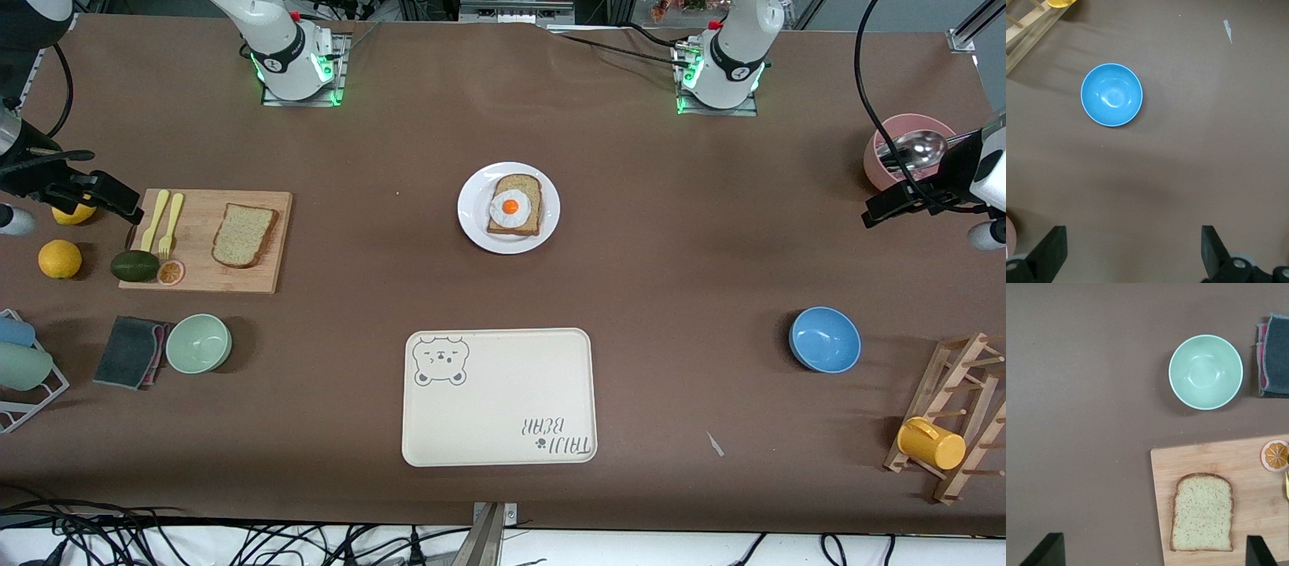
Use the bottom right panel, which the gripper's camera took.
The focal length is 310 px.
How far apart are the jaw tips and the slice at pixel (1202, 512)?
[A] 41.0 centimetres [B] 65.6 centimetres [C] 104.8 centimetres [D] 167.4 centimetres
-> [A] 41.0 centimetres
